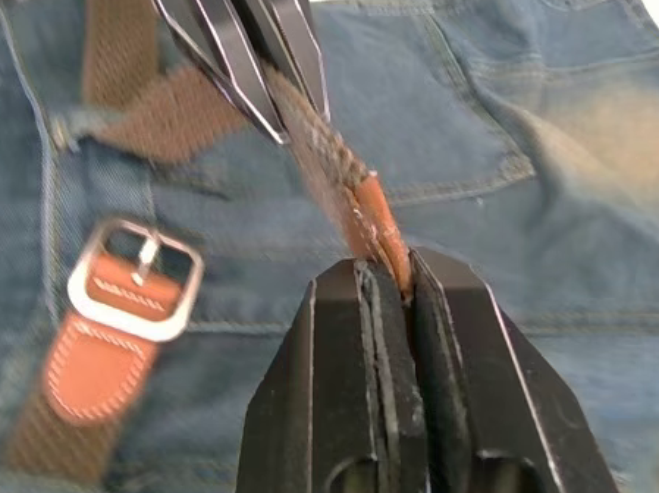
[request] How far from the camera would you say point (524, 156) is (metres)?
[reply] The depth of point (524, 156) is 0.310 metres.
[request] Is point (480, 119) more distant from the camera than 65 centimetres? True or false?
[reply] false
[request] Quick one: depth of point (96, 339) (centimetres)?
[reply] Point (96, 339) sits 19.4 centimetres from the camera.
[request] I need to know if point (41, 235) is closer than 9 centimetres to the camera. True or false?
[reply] false
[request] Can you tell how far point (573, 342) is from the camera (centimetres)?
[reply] The camera sees point (573, 342) at a depth of 24.8 centimetres.
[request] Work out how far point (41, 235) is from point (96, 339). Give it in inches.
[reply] Straight-line distance, point (41, 235) to point (96, 339): 2.4 inches.
